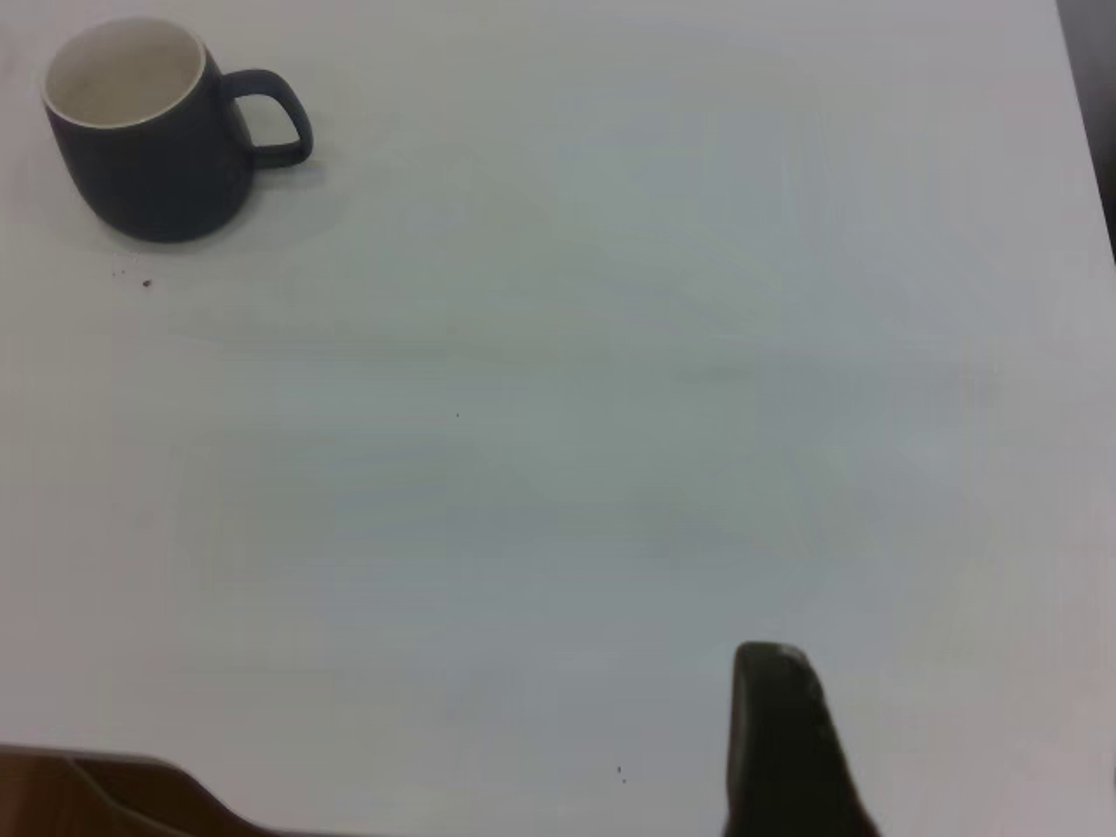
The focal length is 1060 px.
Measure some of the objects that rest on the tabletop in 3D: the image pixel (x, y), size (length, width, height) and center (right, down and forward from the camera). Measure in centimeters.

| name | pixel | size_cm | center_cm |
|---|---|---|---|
| dark gray mug | [149, 129] | [11.6, 7.5, 8.6] | [-18.7, -14.5, 54.8] |

